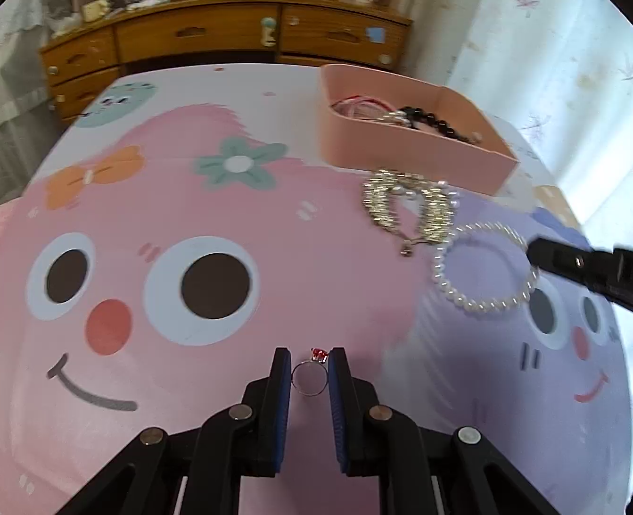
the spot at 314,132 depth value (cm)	25
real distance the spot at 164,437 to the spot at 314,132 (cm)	25
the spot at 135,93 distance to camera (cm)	28
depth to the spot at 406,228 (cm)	20
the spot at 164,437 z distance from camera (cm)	6
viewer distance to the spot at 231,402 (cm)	12
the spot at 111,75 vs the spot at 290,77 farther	spot at 111,75
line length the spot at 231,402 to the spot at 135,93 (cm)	37
